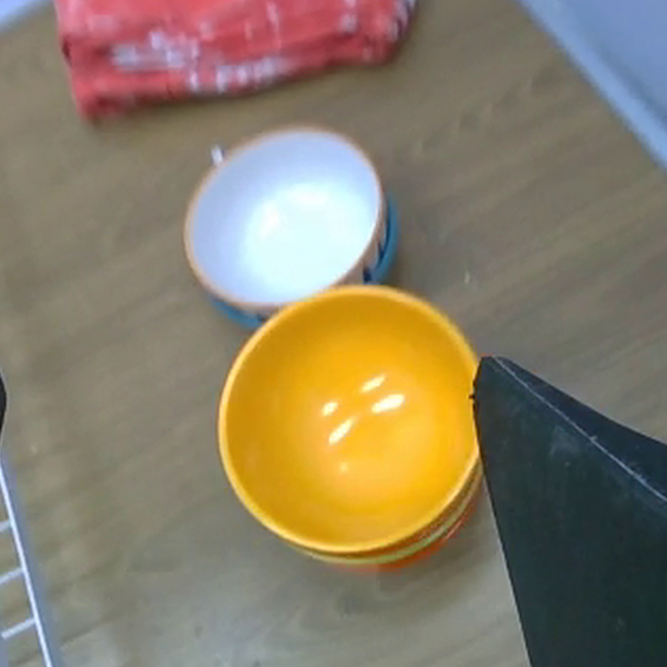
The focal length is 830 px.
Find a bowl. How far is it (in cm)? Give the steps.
Location: (292, 220)
Endpoints: (189, 255), (381, 185)
Size in pixels = √((381 − 189)² + (255 − 185)²) = 204 px
True size ≈ 11.1 cm
Depth = focal length × true size / size in pixels = 830 × 11.1 / 204 = 45.2 cm
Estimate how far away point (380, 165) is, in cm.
52.1
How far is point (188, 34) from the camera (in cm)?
55.0
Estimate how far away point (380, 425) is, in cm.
36.4
